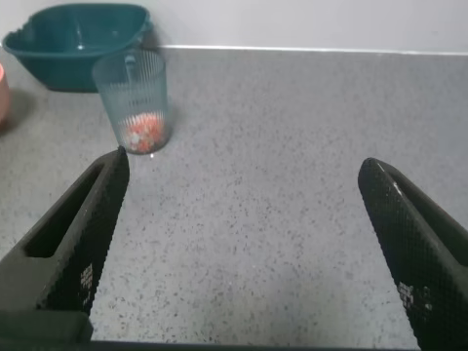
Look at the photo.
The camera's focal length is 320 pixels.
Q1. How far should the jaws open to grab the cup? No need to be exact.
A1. The true width of the cup is 0.07 meters.

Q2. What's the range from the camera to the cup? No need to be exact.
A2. The range from the camera to the cup is 0.35 meters.

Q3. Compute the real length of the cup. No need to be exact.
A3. At full length, the cup measures close to 0.13 meters.

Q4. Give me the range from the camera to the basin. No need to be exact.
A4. From where the picture was taken, the basin is about 0.60 meters away.

